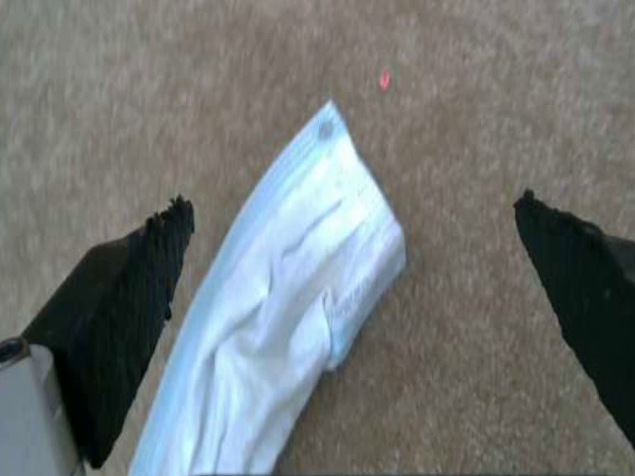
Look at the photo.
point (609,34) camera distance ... 20.2 centimeters
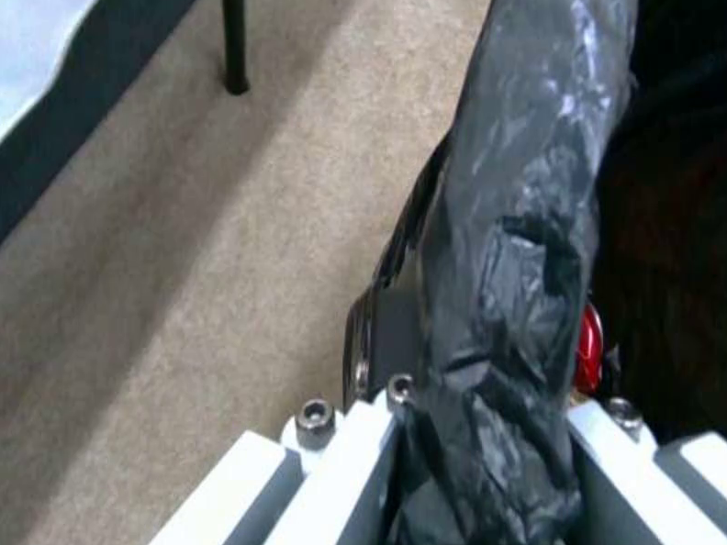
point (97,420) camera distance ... 42.6 centimeters
